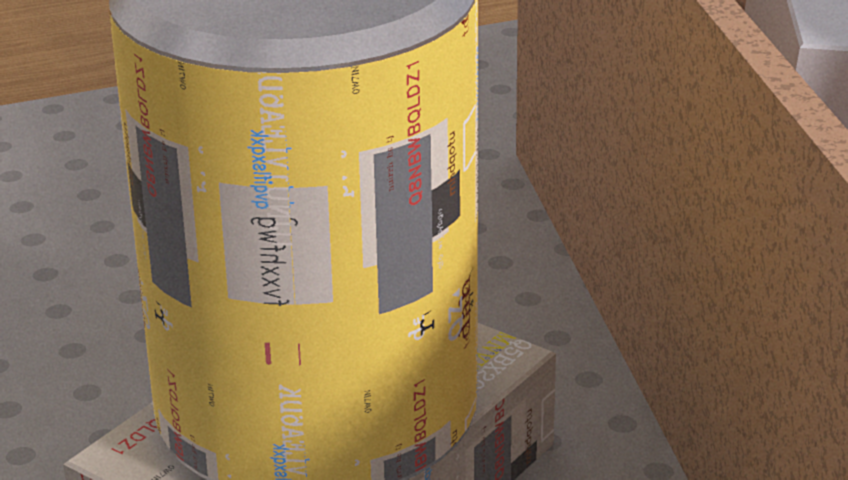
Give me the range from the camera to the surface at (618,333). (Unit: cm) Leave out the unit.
50.2
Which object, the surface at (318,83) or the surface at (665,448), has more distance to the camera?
surface at (665,448)
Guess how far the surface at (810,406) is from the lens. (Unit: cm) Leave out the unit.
36.8
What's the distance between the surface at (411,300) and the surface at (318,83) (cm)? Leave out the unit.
5.6
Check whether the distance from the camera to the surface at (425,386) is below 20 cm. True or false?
False.
